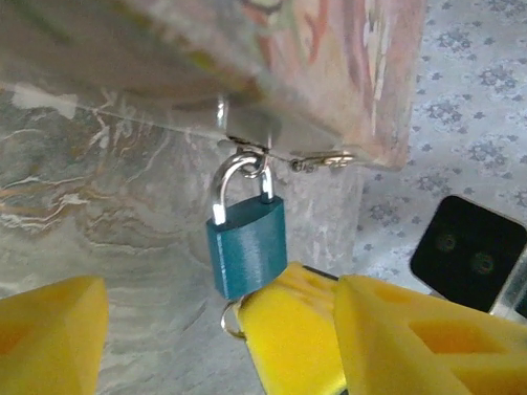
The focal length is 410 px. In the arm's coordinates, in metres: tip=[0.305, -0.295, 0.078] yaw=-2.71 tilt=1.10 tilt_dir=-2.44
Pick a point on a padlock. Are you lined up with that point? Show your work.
Padlock: pixel (246, 245)
Where the gripper would land if lowered vertically: (36, 243)
Error right in the image ≈ 0.024 m
Error up in the image ≈ 0.002 m
Image right, in the arm's axes = (cos(yaw), sin(yaw)) = (cos(-2.71), sin(-2.71)) = (-0.908, -0.418)
Image up, in the arm's axes = (-sin(yaw), cos(yaw)) = (0.418, -0.908)
Move = error right * image right + error up * image up = 0.024 * (-0.908, -0.418) + 0.002 * (0.418, -0.908) = (-0.021, -0.012) m
Goal = tip + move = (0.305, -0.295) + (-0.021, -0.012) = (0.284, -0.307) m
Length of the move = sqrt((-0.021)^2 + (-0.012)^2) = 0.024 m
Lined up (within 0.02 m)? 0.024 >= 0.02, so no
